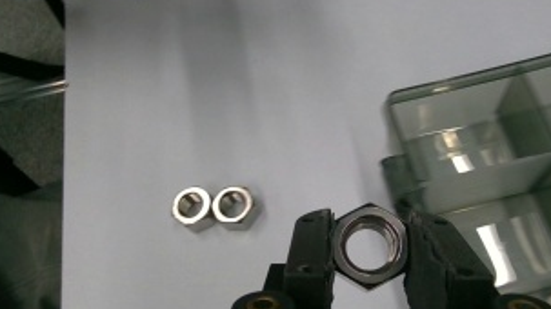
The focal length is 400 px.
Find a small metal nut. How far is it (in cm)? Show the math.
Location: (193, 213)
Edges: (188, 188), (196, 230)
Size in the image = sqrt((196 - 188)^2 + (230 - 188)^2) = 43 px
True size: about 2.3 cm
Distance from the camera = focal length * true size / size in the image = 400 * 2.3 / 43 = 21.4 cm
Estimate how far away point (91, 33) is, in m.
0.281
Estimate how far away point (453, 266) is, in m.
0.073
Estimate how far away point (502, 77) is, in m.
0.189
